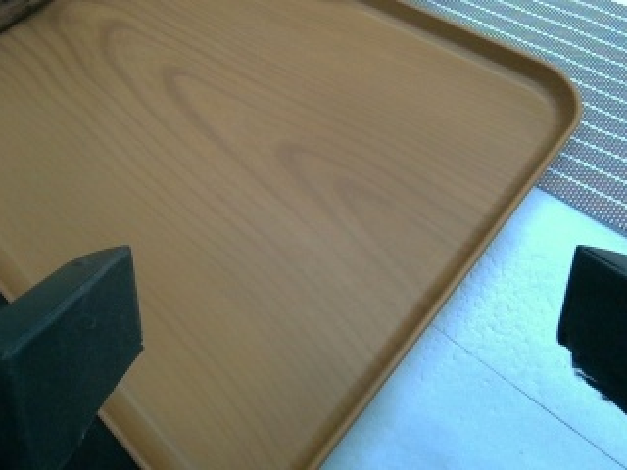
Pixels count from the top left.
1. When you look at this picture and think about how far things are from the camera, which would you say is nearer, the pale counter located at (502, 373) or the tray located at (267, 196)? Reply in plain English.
The nearer to the camera, of the pale counter located at (502, 373) and the tray located at (267, 196), is the pale counter.
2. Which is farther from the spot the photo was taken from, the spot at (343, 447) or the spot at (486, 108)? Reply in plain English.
Seen from the camera, of the spot at (343, 447) and the spot at (486, 108) the further one is the spot at (486, 108).
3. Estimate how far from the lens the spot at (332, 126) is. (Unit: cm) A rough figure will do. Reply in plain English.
Along the camera's viewing axis, the spot at (332, 126) is 23 centimetres out.
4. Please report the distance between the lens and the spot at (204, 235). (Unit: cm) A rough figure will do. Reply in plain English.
From where the picture was taken, the spot at (204, 235) is about 21 centimetres away.
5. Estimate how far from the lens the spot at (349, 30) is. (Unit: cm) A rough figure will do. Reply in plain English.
The distance from the camera to the spot at (349, 30) is 26 centimetres.
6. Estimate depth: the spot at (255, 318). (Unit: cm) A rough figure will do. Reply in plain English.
The distance between the camera and the spot at (255, 318) comes out to 18 centimetres.
